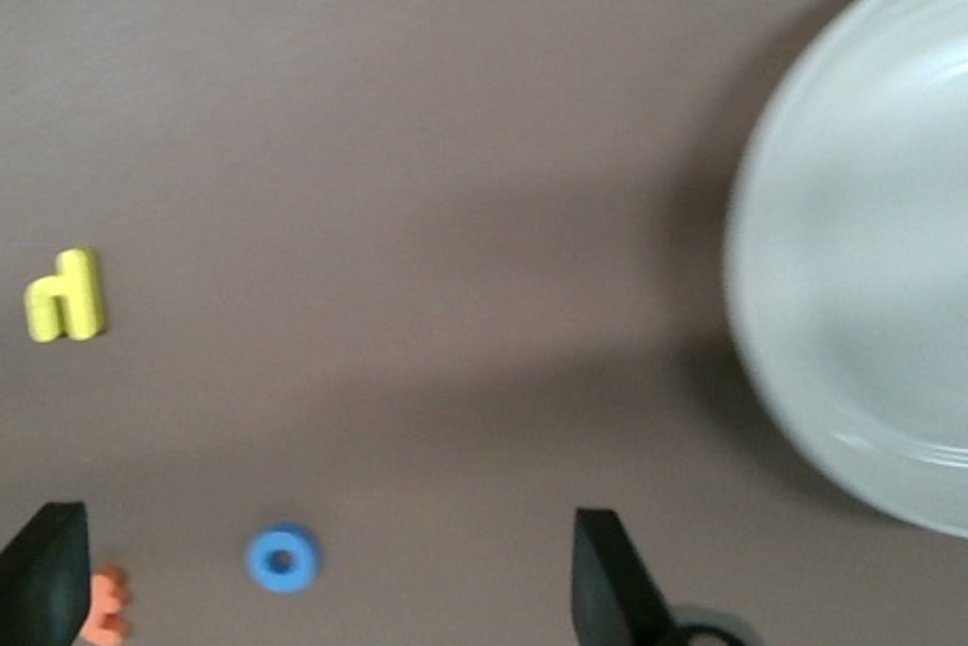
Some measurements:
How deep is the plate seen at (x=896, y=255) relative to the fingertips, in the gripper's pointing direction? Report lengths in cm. Approx. 11.8 centimetres
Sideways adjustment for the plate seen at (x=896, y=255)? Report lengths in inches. 7.2 inches right
